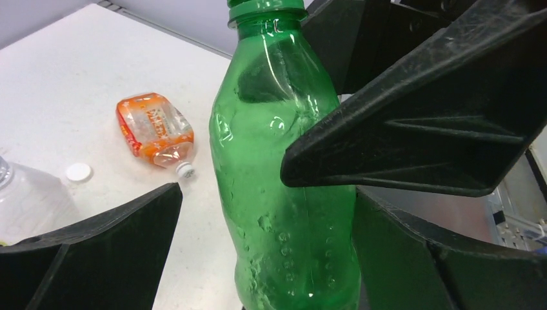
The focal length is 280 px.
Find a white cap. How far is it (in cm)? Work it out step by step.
Pixel: (79, 172)
Opposite edges: (65, 172), (91, 172)
Apparent size = 91 - 65 = 26 px
Physical size: about 4.3 cm
Depth = focal length * physical size / apparent size = 280 * 4.3 / 26 = 46.3 cm
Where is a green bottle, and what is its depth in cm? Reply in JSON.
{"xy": [289, 223], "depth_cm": 11.0}
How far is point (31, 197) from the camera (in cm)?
28.4
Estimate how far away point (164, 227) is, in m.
0.13
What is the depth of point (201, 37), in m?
0.87
